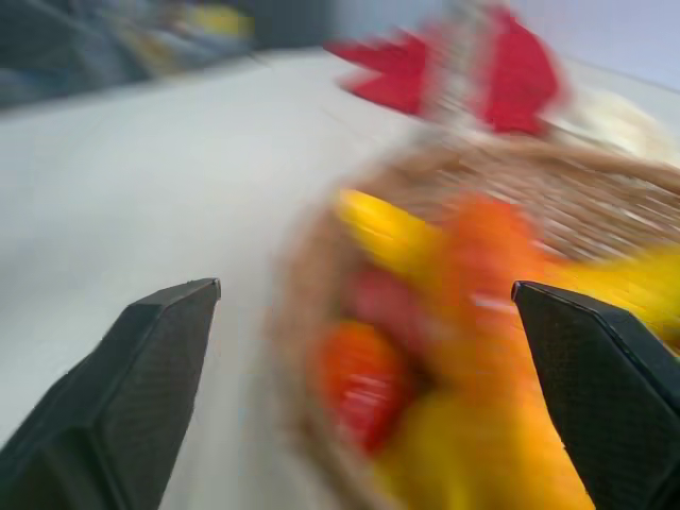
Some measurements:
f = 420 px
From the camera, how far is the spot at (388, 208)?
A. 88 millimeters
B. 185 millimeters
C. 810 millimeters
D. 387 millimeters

B.

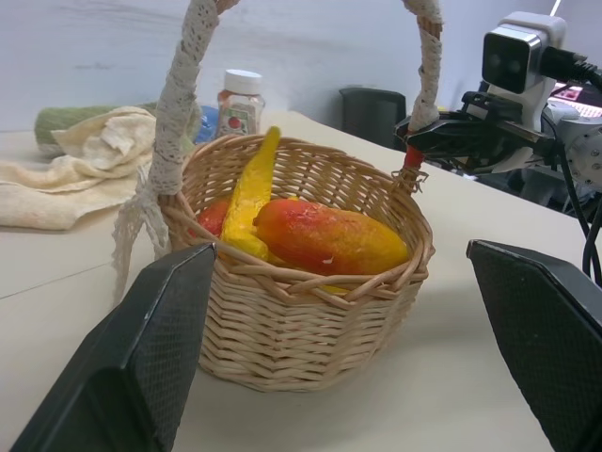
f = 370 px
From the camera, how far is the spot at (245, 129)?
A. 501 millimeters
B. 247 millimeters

A.

